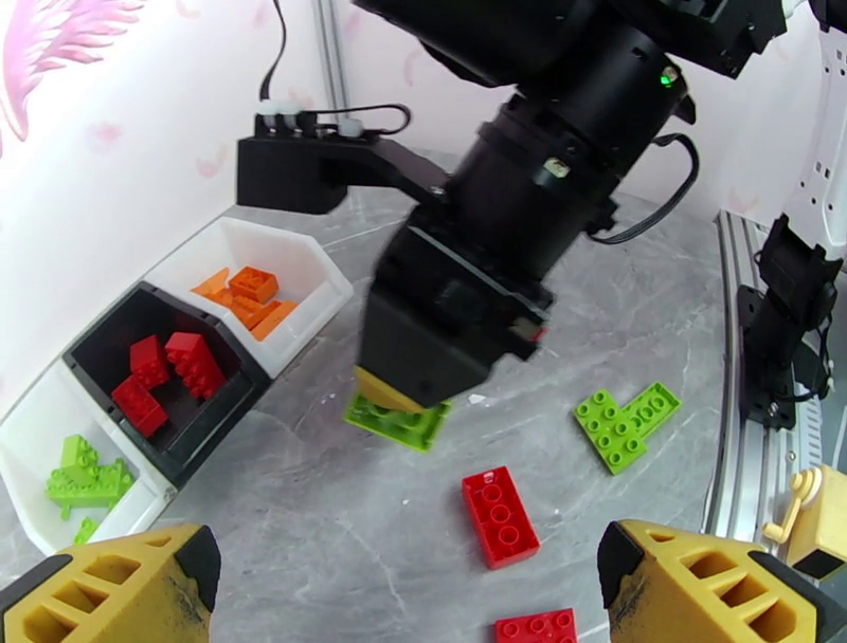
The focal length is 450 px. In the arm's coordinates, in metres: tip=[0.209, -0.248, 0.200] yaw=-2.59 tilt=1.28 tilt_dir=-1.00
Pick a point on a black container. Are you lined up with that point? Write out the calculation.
Black container: pixel (148, 311)
Spot straight below the gripper: (438, 639)
Gap right in the image ≈ -0.280 m
Gap up in the image ≈ 0.272 m
Image right, in the arm's axes = (cos(yaw), sin(yaw)) = (cos(-2.59), sin(-2.59)) = (-0.852, -0.524)
Image up, in the arm's axes = (-sin(yaw), cos(yaw)) = (0.524, -0.852)
Move = gap right · image right + gap up · image up = -0.280 · (-0.852, -0.524) + 0.272 · (0.524, -0.852) = (0.381, -0.085) m
Target = tip + move = (0.209, -0.248) + (0.381, -0.085) = (0.590, -0.333) m
Length of the move = √(0.381² + (-0.085)²) = 0.390 m
Lined up (within 0.02 m)? 0.390 ≥ 0.02, so no
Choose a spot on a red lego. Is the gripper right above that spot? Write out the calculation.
Red lego: pixel (498, 514)
Spot straight below the gripper: (438, 639)
Gap right in the image ≈ 0.041 m
Gap up in the image ≈ 0.082 m
Image right, in the arm's axes = (cos(yaw), sin(yaw)) = (cos(-2.59), sin(-2.59)) = (-0.852, -0.524)
Image up, in the arm's axes = (-sin(yaw), cos(yaw)) = (0.524, -0.852)
Move = gap right · image right + gap up · image up = 0.041 · (-0.852, -0.524) + 0.082 · (0.524, -0.852) = (0.008, -0.091) m
Target = tip + move = (0.209, -0.248) + (0.008, -0.091) = (0.217, -0.339) m
Length of the move = √(0.008² + (-0.091)²) = 0.091 m
Lined up (within 0.02 m)? 0.091 ≥ 0.02, so no
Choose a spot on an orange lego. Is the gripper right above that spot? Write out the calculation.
Orange lego: pixel (254, 285)
Spot straight below the gripper: (438, 639)
Gap right in the image ≈ -0.178 m
Gap up in the image ≈ 0.328 m
Image right, in the arm's axes = (cos(yaw), sin(yaw)) = (cos(-2.59), sin(-2.59)) = (-0.852, -0.524)
Image up, in the arm's axes = (-sin(yaw), cos(yaw)) = (0.524, -0.852)
Move = gap right · image right + gap up · image up = -0.178 · (-0.852, -0.524) + 0.328 · (0.524, -0.852) = (0.324, -0.186) m
Target = tip + move = (0.209, -0.248) + (0.324, -0.186) = (0.533, -0.434) m
Length of the move = √(0.324² + (-0.186)²) = 0.374 m
Lined up (within 0.02 m)? 0.374 ≥ 0.02, so no
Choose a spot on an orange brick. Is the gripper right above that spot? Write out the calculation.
Orange brick: pixel (284, 309)
Spot straight below the gripper: (438, 639)
Gap right in the image ≈ -0.130 m
Gap up in the image ≈ 0.275 m
Image right, in the arm's axes = (cos(yaw), sin(yaw)) = (cos(-2.59), sin(-2.59)) = (-0.852, -0.524)
Image up, in the arm's axes = (-sin(yaw), cos(yaw)) = (0.524, -0.852)
Move = gap right · image right + gap up · image up = -0.130 · (-0.852, -0.524) + 0.275 · (0.524, -0.852) = (0.255, -0.166) m
Target = tip + move = (0.209, -0.248) + (0.255, -0.166) = (0.464, -0.414) m
Length of the move = √(0.255² + (-0.166)²) = 0.304 m
Lined up (within 0.02 m)? 0.304 ≥ 0.02, so no
